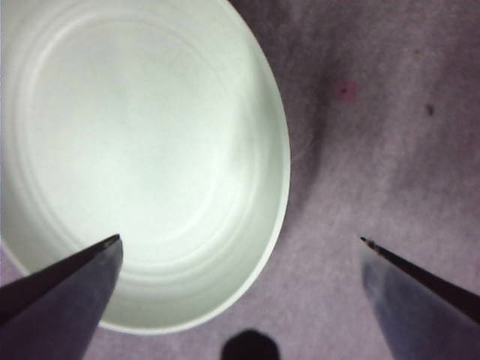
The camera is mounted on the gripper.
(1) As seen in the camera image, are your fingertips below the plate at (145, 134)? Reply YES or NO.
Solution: YES.
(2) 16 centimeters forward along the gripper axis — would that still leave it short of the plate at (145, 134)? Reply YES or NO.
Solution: NO.
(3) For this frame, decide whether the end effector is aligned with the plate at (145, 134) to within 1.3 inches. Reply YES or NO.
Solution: NO.
